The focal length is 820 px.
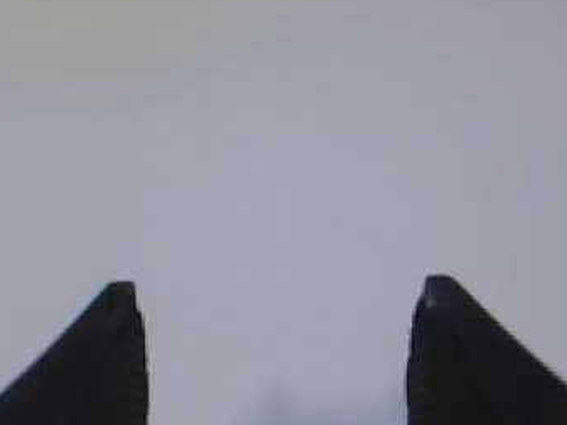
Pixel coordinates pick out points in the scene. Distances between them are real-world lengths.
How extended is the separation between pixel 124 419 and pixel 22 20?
403 mm

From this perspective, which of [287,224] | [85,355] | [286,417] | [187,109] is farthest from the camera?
[187,109]

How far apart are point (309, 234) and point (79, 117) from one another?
0.139 m

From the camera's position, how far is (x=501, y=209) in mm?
382

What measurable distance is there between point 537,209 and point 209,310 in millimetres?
157

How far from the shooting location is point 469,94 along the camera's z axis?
419mm

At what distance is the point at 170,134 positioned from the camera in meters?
0.414

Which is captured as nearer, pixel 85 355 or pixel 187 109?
pixel 85 355

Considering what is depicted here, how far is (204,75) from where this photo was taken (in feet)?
1.425

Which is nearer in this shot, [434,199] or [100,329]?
[100,329]

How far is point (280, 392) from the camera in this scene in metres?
0.342

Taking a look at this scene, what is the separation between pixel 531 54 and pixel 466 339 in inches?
14.37

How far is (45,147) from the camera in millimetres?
414

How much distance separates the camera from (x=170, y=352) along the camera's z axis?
1.159ft

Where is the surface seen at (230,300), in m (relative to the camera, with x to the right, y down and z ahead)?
(-0.023, 0.038, 0.364)

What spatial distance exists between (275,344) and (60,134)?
0.525 ft

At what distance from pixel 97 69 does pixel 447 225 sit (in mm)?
205

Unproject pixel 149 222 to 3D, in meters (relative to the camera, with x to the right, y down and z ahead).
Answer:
(-0.063, 0.005, 0.388)

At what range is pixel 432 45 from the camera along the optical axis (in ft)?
1.438

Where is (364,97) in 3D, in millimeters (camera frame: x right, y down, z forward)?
(42, -60, 421)

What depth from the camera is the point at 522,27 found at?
442mm

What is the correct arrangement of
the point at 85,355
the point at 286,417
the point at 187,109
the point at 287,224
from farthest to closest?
the point at 187,109, the point at 287,224, the point at 286,417, the point at 85,355

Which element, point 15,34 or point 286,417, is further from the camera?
point 15,34
